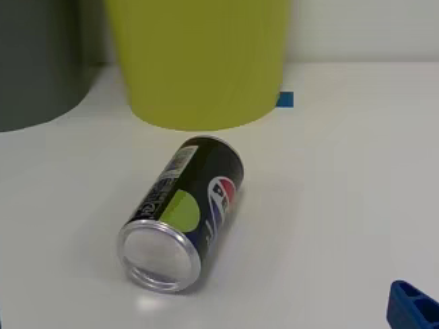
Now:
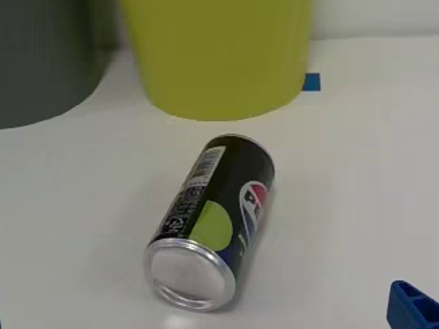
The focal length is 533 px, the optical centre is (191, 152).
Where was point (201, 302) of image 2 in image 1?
[169, 283]
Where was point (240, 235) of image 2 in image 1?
[207, 221]
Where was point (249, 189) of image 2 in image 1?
[218, 183]
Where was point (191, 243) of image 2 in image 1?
[162, 224]
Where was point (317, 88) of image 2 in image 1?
[290, 105]
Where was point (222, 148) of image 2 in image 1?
[195, 147]
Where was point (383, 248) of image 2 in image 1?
[339, 242]
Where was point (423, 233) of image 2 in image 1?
[377, 230]
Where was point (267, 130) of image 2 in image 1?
[240, 139]
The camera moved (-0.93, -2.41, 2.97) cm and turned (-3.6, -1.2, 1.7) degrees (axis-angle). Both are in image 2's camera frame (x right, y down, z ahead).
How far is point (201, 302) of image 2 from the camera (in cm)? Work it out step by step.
Same point in image 1: (169, 283)
Lens distortion: small
With the camera's turn undone = (169, 283) rotated by (3.6, 1.2, -1.7) degrees = (184, 248)
Shift in y = 248 - 302 = -54 px
Pixels from centre = 248 - 152 = 96 px
Depth = (focal length · move down - pixels from centre · move ahead) / shift = (533 · (-2.41) - 96 · 2.97) / (-54) = (-1284.53 - 285.12) / (-54) = -1569.65 / (-54) = 29.1 cm
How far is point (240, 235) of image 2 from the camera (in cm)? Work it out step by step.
Same point in image 1: (207, 221)
Lens distortion: small
With the camera's turn undone = (207, 221) rotated by (3.6, 1.2, -1.7) degrees = (220, 187)
Shift in y = 187 - 235 = -48 px
Pixels from centre = 187 - 152 = 35 px
Depth = (focal length · move down - pixels from centre · move ahead) / shift = (533 · (-2.41) - 35 · 2.97) / (-48) = (-1284.53 - 103.95) / (-48) = -1388.48 / (-48) = 28.9 cm
